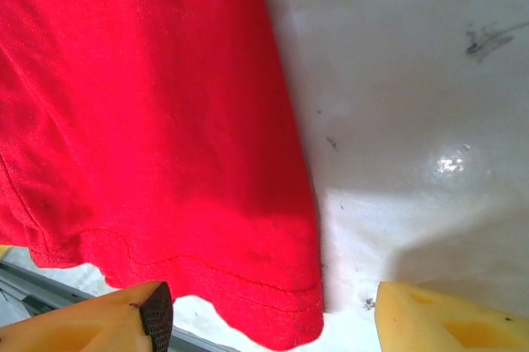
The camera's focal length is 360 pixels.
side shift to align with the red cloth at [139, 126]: left 43 mm
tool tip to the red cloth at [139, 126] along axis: 41 mm
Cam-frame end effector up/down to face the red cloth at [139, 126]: up
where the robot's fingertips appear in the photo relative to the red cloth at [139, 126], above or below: below
